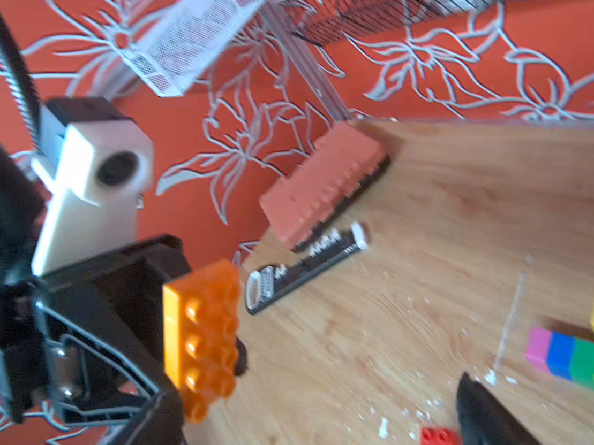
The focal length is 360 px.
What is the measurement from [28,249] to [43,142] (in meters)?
0.07

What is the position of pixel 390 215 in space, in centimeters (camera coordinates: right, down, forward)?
(17.1, -1.4, 64.2)

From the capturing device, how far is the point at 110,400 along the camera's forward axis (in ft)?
0.60

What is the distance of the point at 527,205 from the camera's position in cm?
48.5

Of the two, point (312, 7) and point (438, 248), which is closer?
point (438, 248)

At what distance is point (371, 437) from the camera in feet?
1.49

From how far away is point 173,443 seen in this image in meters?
0.10

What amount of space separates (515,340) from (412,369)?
5.04 inches

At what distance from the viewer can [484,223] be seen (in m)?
0.51

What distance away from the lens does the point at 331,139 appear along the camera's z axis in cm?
80.7

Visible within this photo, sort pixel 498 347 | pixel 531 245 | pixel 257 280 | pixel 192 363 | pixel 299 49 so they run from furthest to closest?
pixel 299 49 > pixel 257 280 > pixel 531 245 > pixel 498 347 > pixel 192 363

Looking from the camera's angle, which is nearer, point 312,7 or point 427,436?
point 427,436

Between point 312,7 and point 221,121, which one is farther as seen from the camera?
point 221,121

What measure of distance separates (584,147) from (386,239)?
31.3 cm

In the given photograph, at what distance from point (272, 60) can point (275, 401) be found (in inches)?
26.49

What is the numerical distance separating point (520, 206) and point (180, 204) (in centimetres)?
64.4

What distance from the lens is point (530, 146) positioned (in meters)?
0.53

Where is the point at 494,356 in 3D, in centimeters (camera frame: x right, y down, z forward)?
(22.9, 14.4, 41.1)

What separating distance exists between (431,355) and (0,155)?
18.20 inches

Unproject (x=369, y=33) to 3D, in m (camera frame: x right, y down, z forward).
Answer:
(0.145, -0.350, 0.683)

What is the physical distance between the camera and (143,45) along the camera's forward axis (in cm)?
54.5

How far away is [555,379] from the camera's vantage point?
1.190 feet

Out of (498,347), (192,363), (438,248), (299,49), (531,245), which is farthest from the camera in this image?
(299,49)
